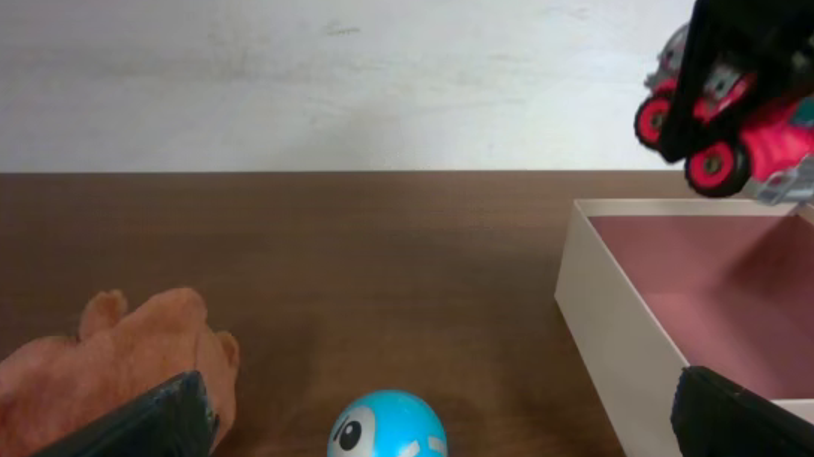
**Question:** Horizontal and vertical move so the jaws point at the blue ball in cm? Return JSON. Positive means right and up.
**Answer:** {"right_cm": -2.6, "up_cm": -11.2}

**Question:** How far ahead, along the approach direction, is the brown plush from the gripper fingers in cm? Return JSON.
**Answer:** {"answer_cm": 9.7}

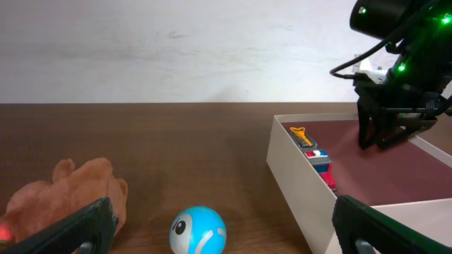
**Question:** Horizontal and vertical move so the jaws point at the blue ball in cm? Return JSON. Use signs: + is right and up.
**Answer:** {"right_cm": -2.6, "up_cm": -11.2}

**Question:** How far ahead, along the approach direction, is the blue ball from the gripper fingers in cm? Return JSON.
**Answer:** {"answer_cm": 8.4}

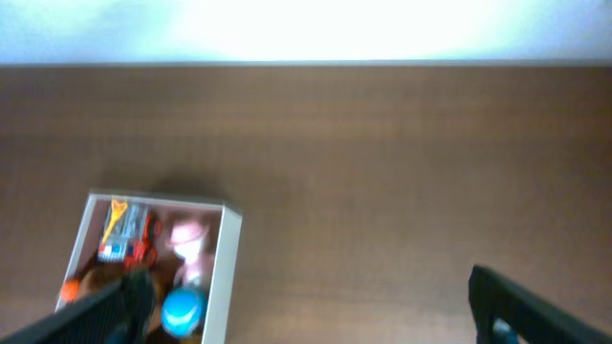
**Question:** Horizontal and vertical move so the jaws point at the blue ball in cm? Return JSON. Count right and up as positive.
**Answer:** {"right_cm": -14.7, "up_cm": -23.9}

**Question:** How far ahead, along the approach direction, is the blue ball from the gripper fingers in cm? Return JSON.
**Answer:** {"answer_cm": 19.9}

